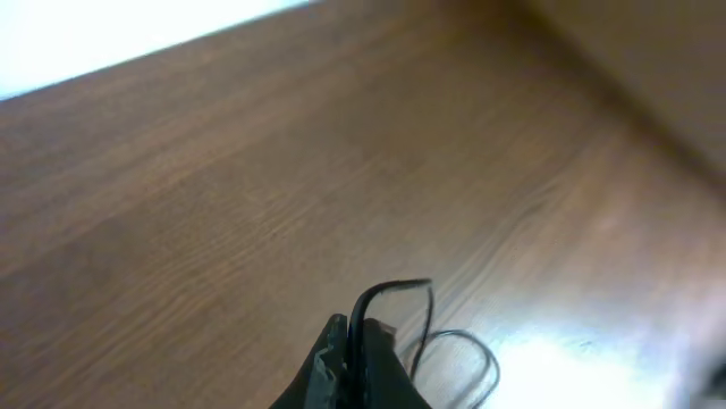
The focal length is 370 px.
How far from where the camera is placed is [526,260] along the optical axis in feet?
1.399

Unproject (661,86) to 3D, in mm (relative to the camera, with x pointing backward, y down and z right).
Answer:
(-669, -217, 547)

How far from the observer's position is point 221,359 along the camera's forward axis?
28.5 centimetres

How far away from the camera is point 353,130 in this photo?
43.2 centimetres

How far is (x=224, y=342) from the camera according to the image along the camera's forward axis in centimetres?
29.1

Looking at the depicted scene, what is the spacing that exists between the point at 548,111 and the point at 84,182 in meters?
0.606

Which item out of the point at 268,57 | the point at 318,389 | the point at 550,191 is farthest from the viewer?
the point at 550,191

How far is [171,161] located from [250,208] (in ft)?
0.279

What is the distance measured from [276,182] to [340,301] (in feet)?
0.438

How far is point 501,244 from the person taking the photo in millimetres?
425

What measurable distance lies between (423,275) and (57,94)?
388 mm

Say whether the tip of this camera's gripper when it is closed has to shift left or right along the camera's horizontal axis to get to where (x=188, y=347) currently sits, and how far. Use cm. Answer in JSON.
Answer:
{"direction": "left", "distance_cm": 13.4}

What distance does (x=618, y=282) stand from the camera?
0.458 meters

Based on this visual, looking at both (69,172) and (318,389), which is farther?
(69,172)

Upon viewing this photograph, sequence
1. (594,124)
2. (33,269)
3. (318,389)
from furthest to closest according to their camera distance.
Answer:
(594,124)
(33,269)
(318,389)

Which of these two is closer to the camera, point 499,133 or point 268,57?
point 268,57

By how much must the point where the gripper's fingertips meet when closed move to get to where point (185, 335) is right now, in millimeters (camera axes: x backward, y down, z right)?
(-189, 68, -138)

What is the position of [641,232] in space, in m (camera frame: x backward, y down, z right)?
(-0.518, 0.038, 0.394)

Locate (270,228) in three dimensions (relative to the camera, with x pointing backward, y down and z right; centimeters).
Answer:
(-34.6, 2.2, -8.7)

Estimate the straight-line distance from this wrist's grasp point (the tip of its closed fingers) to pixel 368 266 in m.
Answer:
0.266

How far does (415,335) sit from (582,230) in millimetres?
290

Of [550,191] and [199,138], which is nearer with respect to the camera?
[199,138]

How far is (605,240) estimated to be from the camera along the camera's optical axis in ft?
1.595

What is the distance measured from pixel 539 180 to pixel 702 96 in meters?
0.414

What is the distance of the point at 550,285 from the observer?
0.421 meters

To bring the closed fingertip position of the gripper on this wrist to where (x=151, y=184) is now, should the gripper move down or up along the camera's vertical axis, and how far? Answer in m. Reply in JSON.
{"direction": "up", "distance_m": 0.052}

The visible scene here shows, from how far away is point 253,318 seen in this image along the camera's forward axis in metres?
0.306
